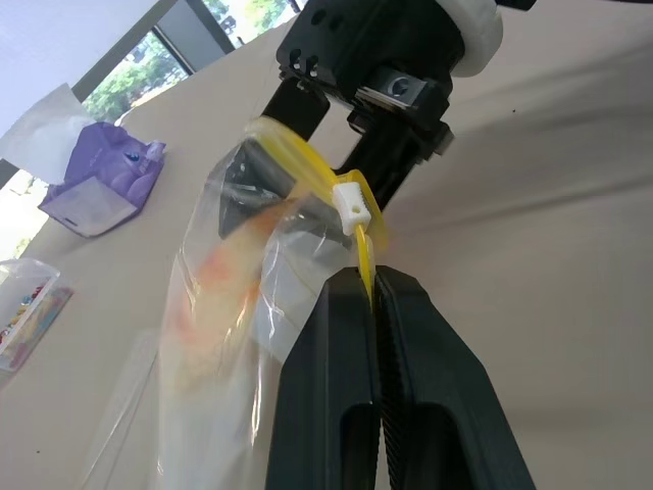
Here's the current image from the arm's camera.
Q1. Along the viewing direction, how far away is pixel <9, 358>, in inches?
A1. 13.1 in

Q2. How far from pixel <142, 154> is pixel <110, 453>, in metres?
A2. 0.289 m

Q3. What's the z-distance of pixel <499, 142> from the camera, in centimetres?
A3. 21.3 cm

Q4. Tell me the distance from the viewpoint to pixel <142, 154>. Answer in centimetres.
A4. 40.9 cm

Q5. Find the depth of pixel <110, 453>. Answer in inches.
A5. 8.9 in

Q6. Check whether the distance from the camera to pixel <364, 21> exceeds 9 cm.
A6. Yep

